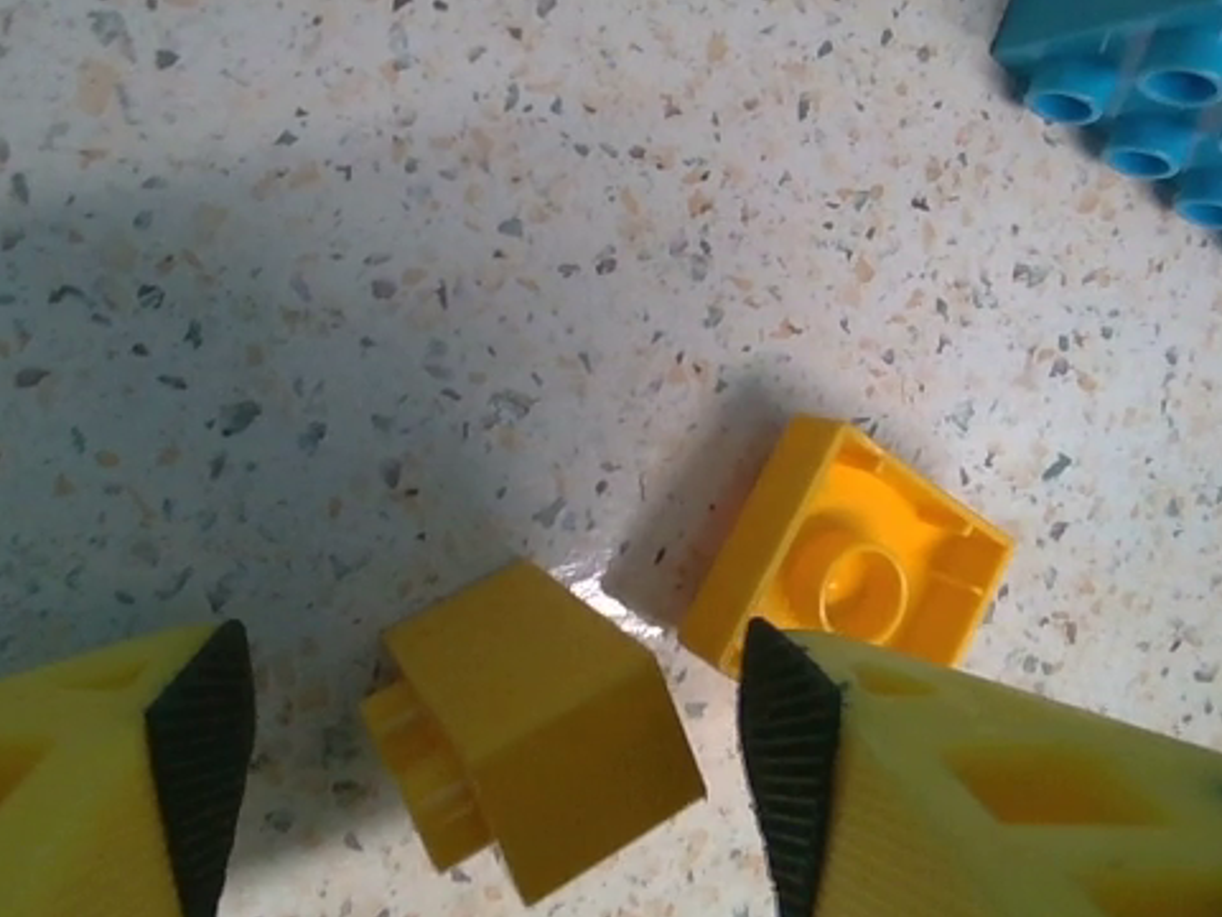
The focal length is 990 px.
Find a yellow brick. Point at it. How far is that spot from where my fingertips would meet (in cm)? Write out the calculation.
Where the fingertips would meet: at (497, 678), depth ≈ 9.3 cm
Yellow brick: at (535, 729), depth ≈ 8.4 cm
Ahead = object depth - fingertip depth = 8.4 - 9.3 = -0.9 cm
Right of the fingertips ≈ 0.3 cm
Down from the fingertips ≈ 0.1 cm
Straight-line distance = √(ahead² + right² + down²) = √((-0.9)² + 0.3² + 0.1²) = 1.0 cm
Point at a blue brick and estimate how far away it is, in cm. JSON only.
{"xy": [1174, 49], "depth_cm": 11.5}
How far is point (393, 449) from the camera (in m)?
0.110
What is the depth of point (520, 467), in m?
0.115
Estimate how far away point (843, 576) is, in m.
0.120
